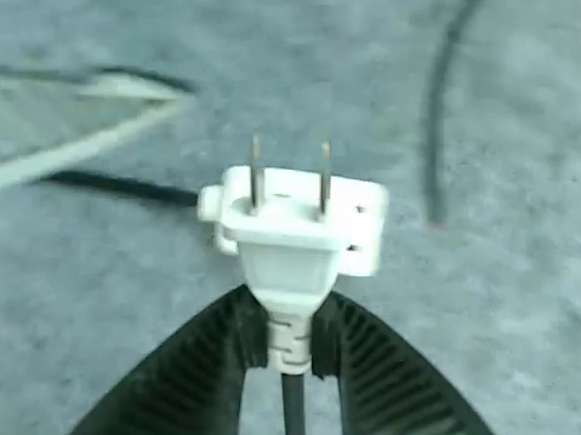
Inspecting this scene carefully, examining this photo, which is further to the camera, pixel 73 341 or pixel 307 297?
pixel 73 341

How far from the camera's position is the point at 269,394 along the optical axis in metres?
0.190

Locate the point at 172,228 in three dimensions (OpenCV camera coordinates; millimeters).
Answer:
(-39, 4, 184)

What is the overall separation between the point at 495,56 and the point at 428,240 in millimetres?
65

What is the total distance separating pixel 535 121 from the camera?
0.579 feet

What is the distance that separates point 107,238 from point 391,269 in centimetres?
9.5

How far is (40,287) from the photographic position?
0.188 meters

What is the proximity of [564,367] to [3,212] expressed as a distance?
0.640ft

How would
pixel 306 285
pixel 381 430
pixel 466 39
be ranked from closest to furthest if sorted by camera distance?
pixel 381 430 → pixel 306 285 → pixel 466 39

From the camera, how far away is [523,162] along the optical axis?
17.8cm

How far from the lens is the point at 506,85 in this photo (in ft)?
0.575

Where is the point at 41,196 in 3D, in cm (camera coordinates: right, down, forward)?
(-8.1, -0.7, 18.4)

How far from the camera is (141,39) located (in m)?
0.177

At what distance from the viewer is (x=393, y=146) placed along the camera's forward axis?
7.05 inches

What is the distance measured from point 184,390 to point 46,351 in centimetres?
11.5

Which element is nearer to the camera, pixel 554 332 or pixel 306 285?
pixel 306 285

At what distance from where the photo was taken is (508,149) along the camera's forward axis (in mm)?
178
